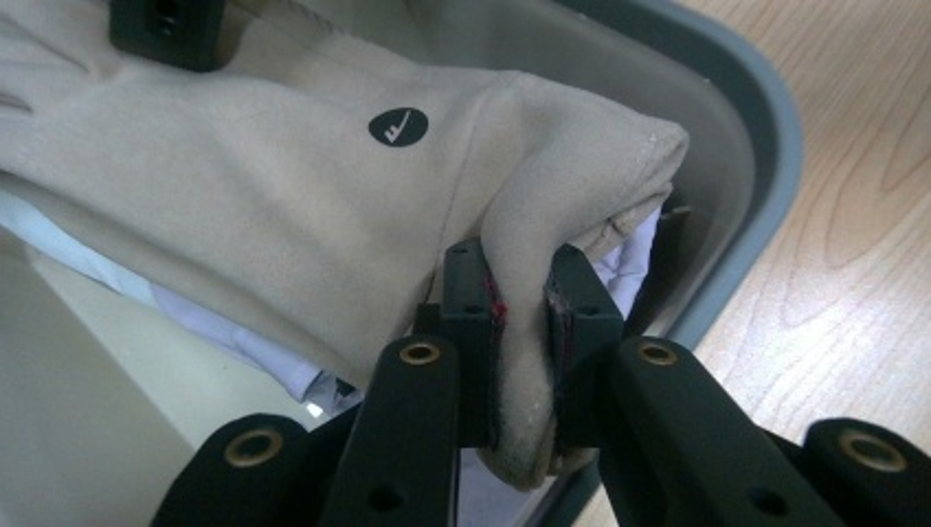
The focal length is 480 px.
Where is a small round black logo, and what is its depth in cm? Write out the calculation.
Position in the image: (398, 126)
Edge pixels: (369, 127), (427, 127)
Size in pixels = 427 - 369 = 58 px
True size ≈ 1.6 cm
Distance from the camera = focal length · true size / size in pixels = 480 · 1.6 / 58 = 13.2 cm
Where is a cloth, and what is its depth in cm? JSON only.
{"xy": [279, 181], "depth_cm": 11.8}
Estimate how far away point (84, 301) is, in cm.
21.2
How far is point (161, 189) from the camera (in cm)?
11.6
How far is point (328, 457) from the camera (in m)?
0.064
